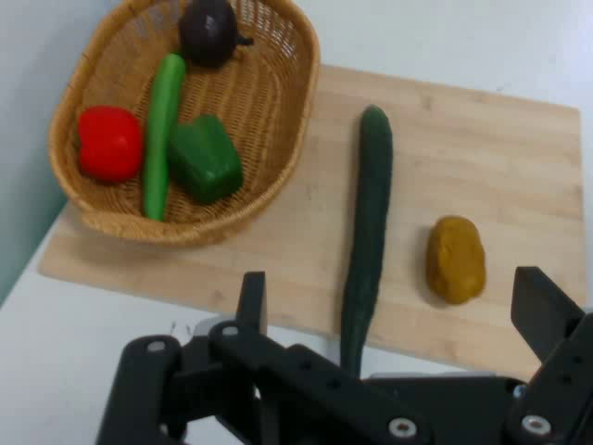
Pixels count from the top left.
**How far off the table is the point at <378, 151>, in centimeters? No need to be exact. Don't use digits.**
four centimetres

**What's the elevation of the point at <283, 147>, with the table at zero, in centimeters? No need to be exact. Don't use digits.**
two centimetres

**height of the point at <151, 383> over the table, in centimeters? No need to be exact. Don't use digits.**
forty-two centimetres

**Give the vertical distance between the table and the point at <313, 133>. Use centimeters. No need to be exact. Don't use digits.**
zero centimetres

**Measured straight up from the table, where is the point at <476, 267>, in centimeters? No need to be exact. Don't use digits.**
five centimetres

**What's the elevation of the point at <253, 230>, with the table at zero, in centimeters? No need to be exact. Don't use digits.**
zero centimetres

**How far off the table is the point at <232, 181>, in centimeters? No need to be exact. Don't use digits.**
four centimetres

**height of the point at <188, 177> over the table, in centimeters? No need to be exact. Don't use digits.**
five centimetres

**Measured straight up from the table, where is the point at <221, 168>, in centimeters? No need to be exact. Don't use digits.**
six centimetres

